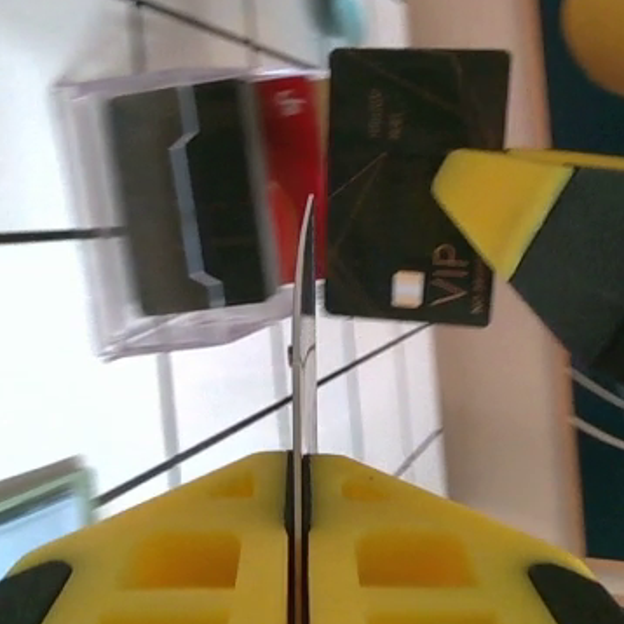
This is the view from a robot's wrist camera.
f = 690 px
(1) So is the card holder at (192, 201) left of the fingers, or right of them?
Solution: left
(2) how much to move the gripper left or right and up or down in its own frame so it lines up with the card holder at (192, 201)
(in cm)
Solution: 3.9 centimetres left and 3.3 centimetres down
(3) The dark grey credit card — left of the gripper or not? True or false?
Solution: false
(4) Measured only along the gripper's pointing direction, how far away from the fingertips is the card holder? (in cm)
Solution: about 17.2 centimetres
